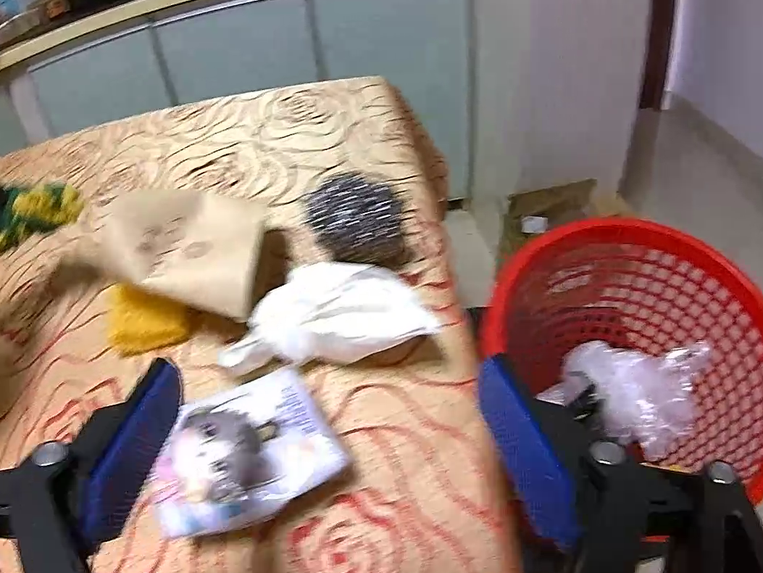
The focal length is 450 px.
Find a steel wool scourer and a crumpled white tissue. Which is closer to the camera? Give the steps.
Steel wool scourer: pixel (359, 218), depth ≈ 22.7 cm
Crumpled white tissue: pixel (340, 312), depth ≈ 19.6 cm
Depths: 19.6 < 22.7
Closer to the camera: crumpled white tissue
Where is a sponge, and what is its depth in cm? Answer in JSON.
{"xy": [32, 215], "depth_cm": 22.2}
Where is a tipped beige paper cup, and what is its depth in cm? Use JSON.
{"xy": [196, 254], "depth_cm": 21.6}
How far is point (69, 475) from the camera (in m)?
0.067
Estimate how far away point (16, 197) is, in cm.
22.6
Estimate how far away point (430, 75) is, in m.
1.034
